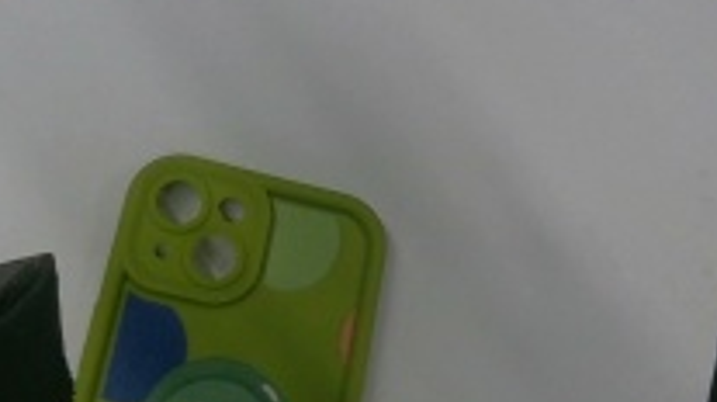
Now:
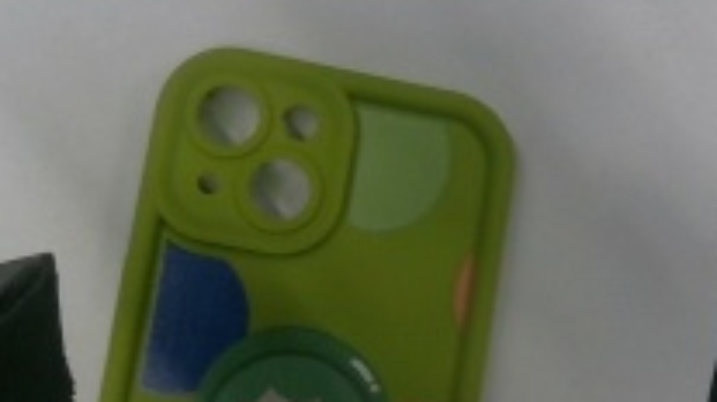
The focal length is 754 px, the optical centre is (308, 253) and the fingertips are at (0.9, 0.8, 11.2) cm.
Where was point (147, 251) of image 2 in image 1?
[112, 298]
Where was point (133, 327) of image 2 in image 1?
[98, 355]
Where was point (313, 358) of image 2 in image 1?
[234, 383]
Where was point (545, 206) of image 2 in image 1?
[411, 280]
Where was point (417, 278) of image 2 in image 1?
[313, 326]
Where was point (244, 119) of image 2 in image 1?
[190, 206]
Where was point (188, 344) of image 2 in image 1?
[140, 368]
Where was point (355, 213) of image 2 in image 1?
[268, 276]
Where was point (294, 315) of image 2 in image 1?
[221, 349]
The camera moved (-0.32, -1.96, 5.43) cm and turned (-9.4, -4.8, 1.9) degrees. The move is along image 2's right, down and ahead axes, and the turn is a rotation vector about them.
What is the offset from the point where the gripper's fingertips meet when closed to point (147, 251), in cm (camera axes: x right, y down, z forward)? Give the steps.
In image 1: (112, 298)
Lens distortion: small
Without the rotation = (112, 298) rotated by (9.4, 4.8, -1.9) degrees = (177, 180)
Disparity in y = 180 - 251 = -71 px
Pixels from centre = 180 - 253 = -73 px
Depth = (focal length · move down - pixels from centre · move ahead) / disparity = (754 · (-1.96) - (-73) · 5.43) / (-71) = (-1477.84 - (-396.39)) / (-71) = -1081.45 / (-71) = 15.2 cm
Right of the camera = (x - centre x) · depth / focal length = (147 - 308) · 15.2 / 754 = -3.2 cm
Down from the camera = (y - centre y) · depth / focal length = (251 - 253) · 15.2 / 754 = 0.0 cm
Offset = (right, down, depth) - fingertips = (-3.2, 0.0, 15.2) - (0.9, 0.8, 11.2) = (-4.1, -0.8, 4.0) cm
If I closed now, would that point be between the fingertips? no
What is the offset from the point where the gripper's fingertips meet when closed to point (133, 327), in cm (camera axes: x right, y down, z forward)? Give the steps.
In image 1: (98, 355)
Lens distortion: small
Without the rotation = (98, 355) rotated by (9.4, 4.8, -1.9) degrees = (168, 236)
Disparity in y = 236 - 327 = -91 px
Pixels from centre = 236 - 253 = -17 px
Depth = (focal length · move down - pixels from centre · move ahead) / disparity = (754 · (-1.96) - (-17) · 5.43) / (-91) = (-1477.84 - (-92.31)) / (-91) = -1385.53 / (-91) = 15.2 cm
Right of the camera = (x - centre x) · depth / focal length = (133 - 308) · 15.2 / 754 = -3.5 cm
Down from the camera = (y - centre y) · depth / focal length = (327 - 253) · 15.2 / 754 = 1.5 cm
Offset = (right, down, depth) - fingertips = (-3.5, 1.5, 15.2) - (0.9, 0.8, 11.2) = (-4.4, 0.7, 4.0) cm
If I closed now, would that point be between the fingertips? no
